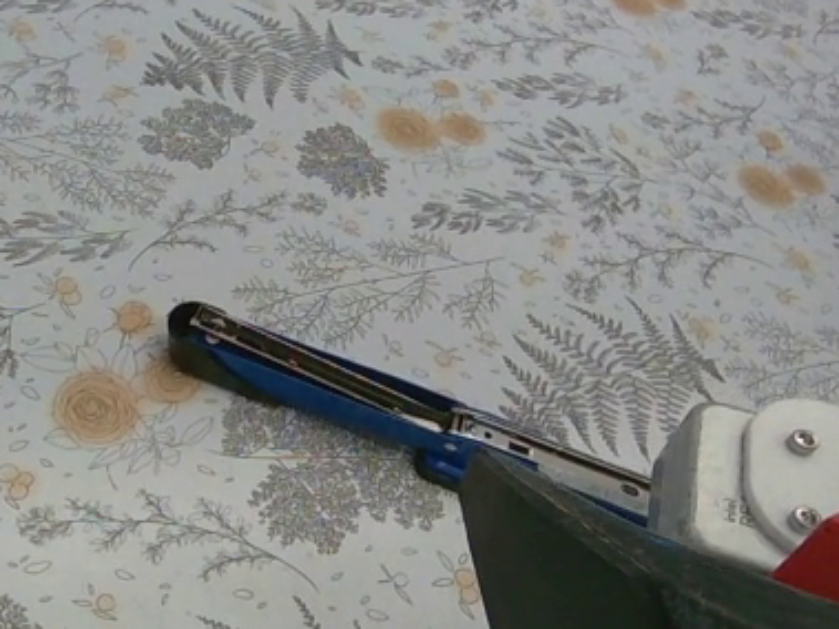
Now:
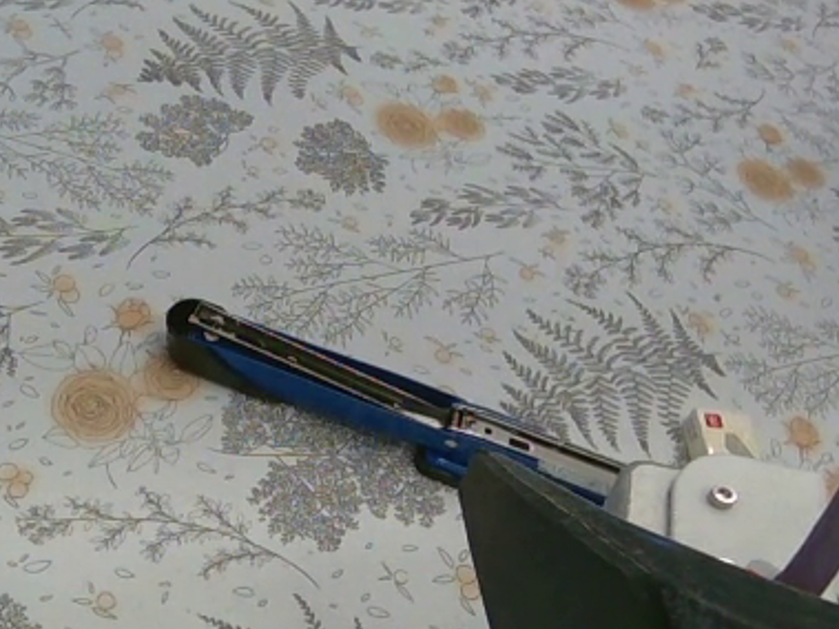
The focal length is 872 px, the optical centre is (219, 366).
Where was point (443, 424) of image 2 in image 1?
[443, 427]
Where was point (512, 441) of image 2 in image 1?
[511, 446]
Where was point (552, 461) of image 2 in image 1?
[551, 466]
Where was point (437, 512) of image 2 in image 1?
[436, 516]
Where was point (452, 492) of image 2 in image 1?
[452, 496]
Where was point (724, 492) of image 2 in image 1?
moved
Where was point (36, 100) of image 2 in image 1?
[39, 103]
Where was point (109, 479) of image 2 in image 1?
[110, 481]
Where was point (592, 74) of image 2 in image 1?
[593, 80]
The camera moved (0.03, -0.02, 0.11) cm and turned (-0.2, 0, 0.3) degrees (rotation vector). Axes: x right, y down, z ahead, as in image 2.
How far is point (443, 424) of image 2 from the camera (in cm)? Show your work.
Same point in image 1: (443, 427)
Lens distortion: small
Without the rotation = (443, 427) rotated by (0.2, 0, -0.3) degrees = (443, 423)
Disparity in y = 423 − 424 = -1 px, too small to triangulate
Depth by eye ≈ 40.8 cm
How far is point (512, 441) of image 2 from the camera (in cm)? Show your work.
Same point in image 1: (511, 446)
Lens distortion: small
Without the rotation = (511, 446) rotated by (0.2, 0, -0.3) degrees = (511, 441)
Disparity in x = 511 − 512 = -1 px, too small to triangulate
Depth by eye ≈ 40.5 cm
